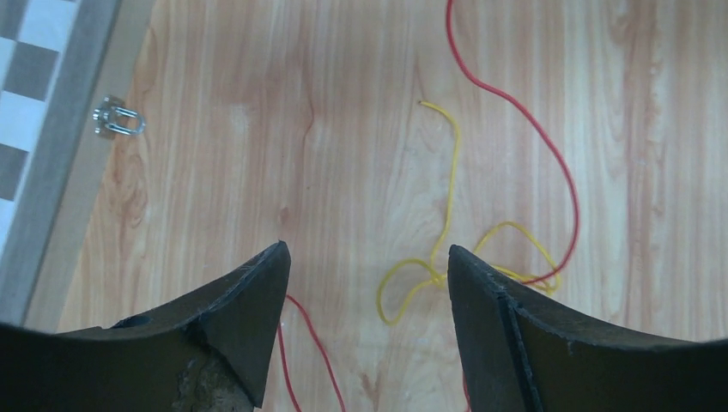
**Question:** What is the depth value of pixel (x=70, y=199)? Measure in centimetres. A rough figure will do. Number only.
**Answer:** 22

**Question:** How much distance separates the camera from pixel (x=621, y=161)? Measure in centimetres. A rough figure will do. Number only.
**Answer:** 20

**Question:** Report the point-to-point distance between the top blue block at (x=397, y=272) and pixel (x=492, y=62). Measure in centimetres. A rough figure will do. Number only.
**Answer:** Not in the image

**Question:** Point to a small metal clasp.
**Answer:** (x=115, y=120)

